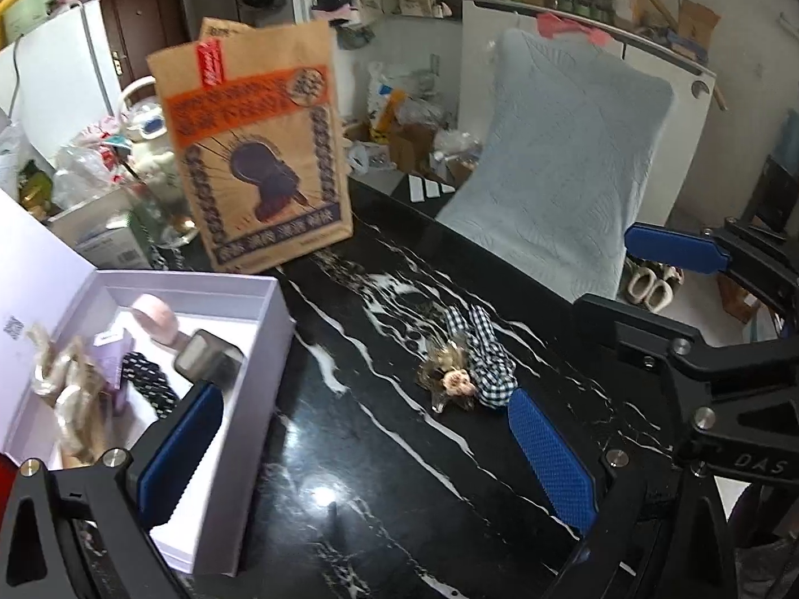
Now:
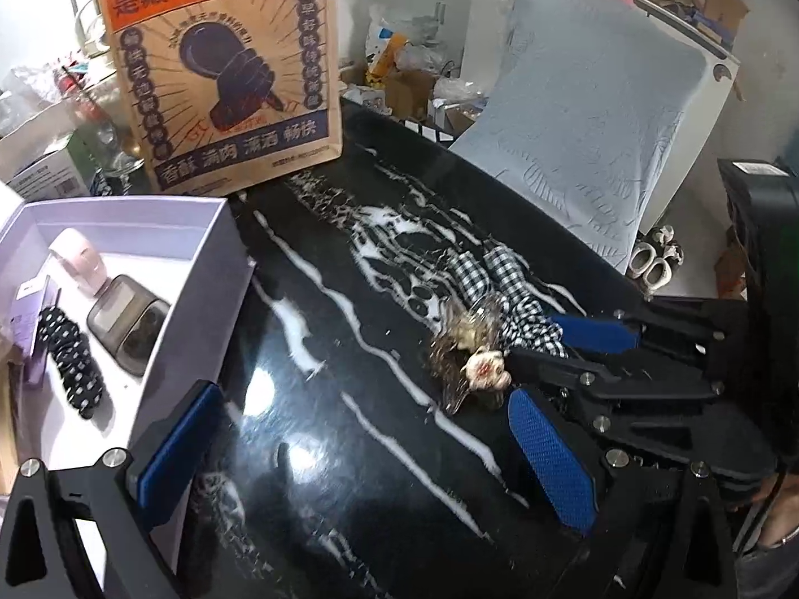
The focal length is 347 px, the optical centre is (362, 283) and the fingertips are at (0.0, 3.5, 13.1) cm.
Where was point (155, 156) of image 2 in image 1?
[214, 241]
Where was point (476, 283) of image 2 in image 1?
[452, 326]
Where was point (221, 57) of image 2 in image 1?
[261, 168]
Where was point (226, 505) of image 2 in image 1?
[281, 484]
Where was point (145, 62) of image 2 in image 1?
[204, 172]
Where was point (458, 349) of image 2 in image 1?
[441, 371]
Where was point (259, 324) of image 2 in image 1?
[302, 362]
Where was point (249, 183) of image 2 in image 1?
[284, 259]
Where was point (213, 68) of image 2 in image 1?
[255, 177]
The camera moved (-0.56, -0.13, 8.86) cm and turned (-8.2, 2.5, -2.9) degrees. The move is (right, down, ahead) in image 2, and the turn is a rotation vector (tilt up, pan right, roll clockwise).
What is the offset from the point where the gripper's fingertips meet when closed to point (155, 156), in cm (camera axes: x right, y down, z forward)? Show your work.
Same point in image 1: (214, 241)
Lens distortion: too large to triangulate
Depth: about 19.4 cm
Right of the camera: about -14.1 cm
Down from the camera: about -8.7 cm
Offset = (right, down, depth) - fingertips = (-14.1, -8.7, 19.4) - (0.0, 3.5, 13.1) = (-14.1, -12.2, 6.3) cm
Between the fingers? no
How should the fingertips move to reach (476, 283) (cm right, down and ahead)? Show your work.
Same point in image 1: (452, 326)
Lens distortion: small
Corrected for the turn = (452, 326) rotated by (8.2, -2.5, 2.9) degrees = (434, 280)
Parallax in x = 434 - 476 = -42 px
Pixels from centre = 434 - 362 = 72 px
Depth = (focal length * move right - pixels from centre * move ahead) / parallax = (347 * (-0.56) - 72 * 8.86) / (-42) = (-194.32 - 637.92) / (-42) = -832.24 / (-42) = 19.8 cm
Right of the camera: about 6.8 cm
Down from the camera: about 0.0 cm
Offset = (right, down, depth) - fingertips = (6.8, 0.0, 19.8) - (0.0, 3.5, 13.1) = (6.8, -3.5, 6.7) cm
Between the fingers? no
